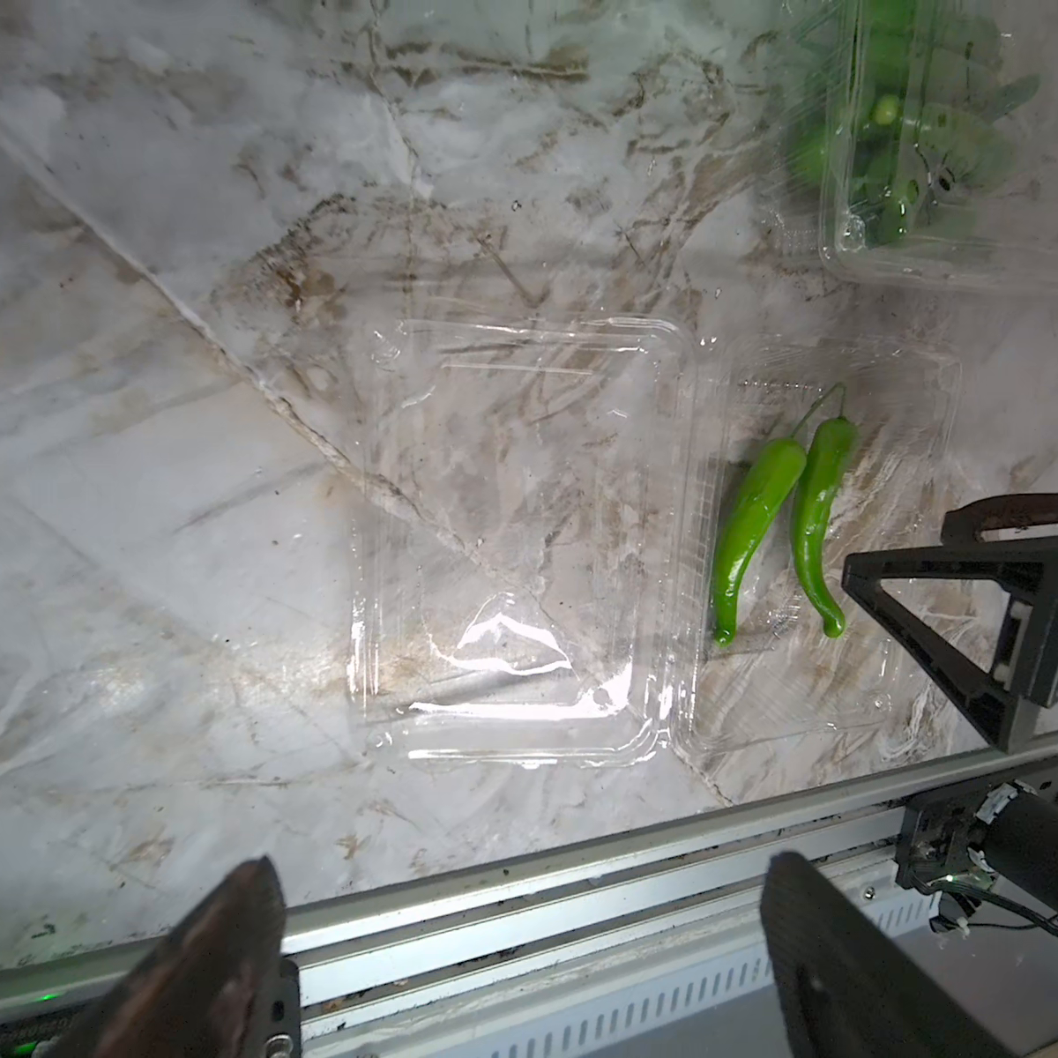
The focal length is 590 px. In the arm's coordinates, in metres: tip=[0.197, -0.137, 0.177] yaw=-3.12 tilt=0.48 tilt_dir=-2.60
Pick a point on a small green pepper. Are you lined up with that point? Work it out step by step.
Small green pepper: pixel (832, 443)
Spot straight below the gripper: (361, 585)
Offset right in the picture ≈ 0.233 m
Offset up in the picture ≈ 0.048 m
Picture right, in the arm's axes = (cos(yaw), sin(yaw)) = (cos(-3.12), sin(-3.12)) = (-1.000, -0.022)
Picture up, in the arm's axes = (-sin(yaw), cos(yaw)) = (0.022, -1.000)
Move = offset right * picture right + offset up * picture up = 0.233 * (-1.000, -0.022) + 0.048 * (0.022, -1.000) = (-0.232, -0.053) m
Target = tip + move = (0.197, -0.137) + (-0.232, -0.053) = (-0.035, -0.190) m
Distance to move = sqrt((-0.232)^2 + (-0.053)^2) = 0.238 m
Lined up (within 0.02 m)? 0.238 >= 0.02, so no
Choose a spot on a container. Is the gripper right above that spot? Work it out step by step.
Container: pixel (532, 541)
Spot straight below the gripper: (361, 585)
Offset right in the picture ≈ 0.076 m
Offset up in the picture ≈ 0.009 m
Picture right, in the arm's axes = (cos(yaw), sin(yaw)) = (cos(-3.12), sin(-3.12)) = (-1.000, -0.022)
Picture up, in the arm's axes = (-sin(yaw), cos(yaw)) = (0.022, -1.000)
Move = offset right * picture right + offset up * picture up = 0.076 * (-1.000, -0.022) + 0.009 * (0.022, -1.000) = (-0.076, -0.011) m
Target = tip + move = (0.197, -0.137) + (-0.076, -0.011) = (0.121, -0.148) m
Distance to move = sqrt((-0.076)^2 + (-0.011)^2) = 0.077 m
Lined up (within 0.02 m)? 0.077 >= 0.02, so no
